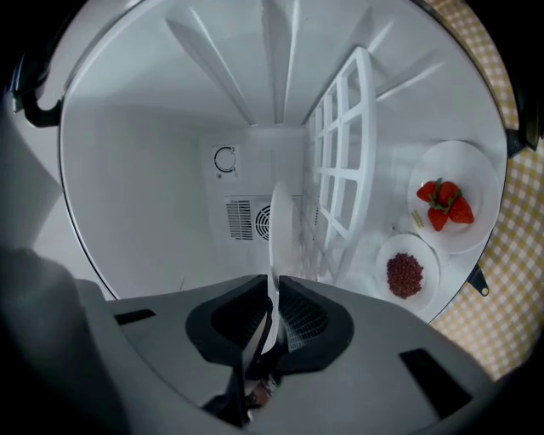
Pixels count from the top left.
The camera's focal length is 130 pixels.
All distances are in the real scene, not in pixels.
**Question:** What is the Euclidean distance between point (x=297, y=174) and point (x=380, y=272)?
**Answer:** 0.279 m

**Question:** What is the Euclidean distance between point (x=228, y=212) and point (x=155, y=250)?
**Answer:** 0.149 m

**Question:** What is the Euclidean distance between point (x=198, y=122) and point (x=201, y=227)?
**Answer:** 0.171 m

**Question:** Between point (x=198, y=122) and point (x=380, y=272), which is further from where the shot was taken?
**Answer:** point (x=380, y=272)

